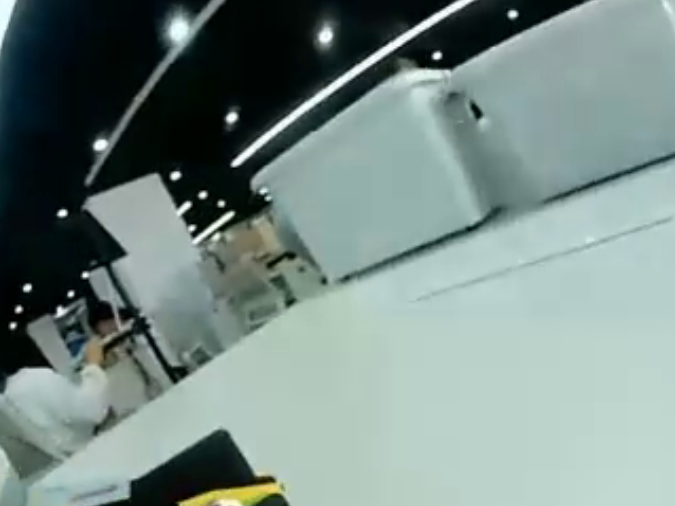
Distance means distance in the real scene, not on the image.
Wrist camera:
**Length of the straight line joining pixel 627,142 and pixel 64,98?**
371.4cm.

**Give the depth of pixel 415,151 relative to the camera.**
73.0cm.

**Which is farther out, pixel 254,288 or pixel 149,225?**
Pixel 149,225.

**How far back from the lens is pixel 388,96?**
70.1cm.

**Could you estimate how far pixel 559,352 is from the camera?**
21.4cm.

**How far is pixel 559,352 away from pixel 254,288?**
362.4cm.

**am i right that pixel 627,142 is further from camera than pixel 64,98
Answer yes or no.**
No.

